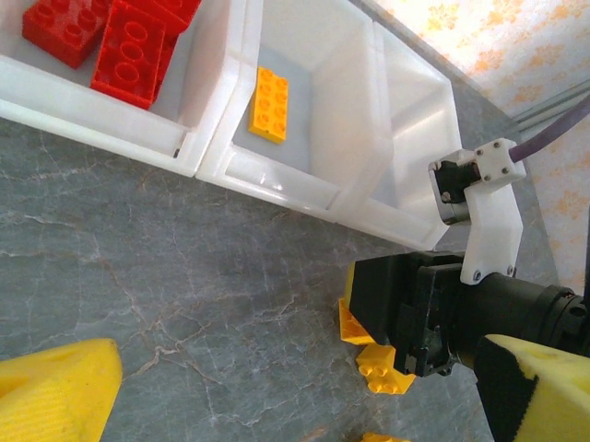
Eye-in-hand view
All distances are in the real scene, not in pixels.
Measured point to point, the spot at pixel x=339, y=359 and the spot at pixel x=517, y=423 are 0.220 m apart.
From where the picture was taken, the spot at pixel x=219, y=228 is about 0.259 m away.
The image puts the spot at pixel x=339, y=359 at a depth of 0.287 m.
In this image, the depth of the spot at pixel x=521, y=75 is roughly 0.661 m.
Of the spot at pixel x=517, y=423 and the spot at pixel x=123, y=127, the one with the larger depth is the spot at pixel x=123, y=127.
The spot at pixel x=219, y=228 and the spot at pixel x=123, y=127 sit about 0.093 m from each other.
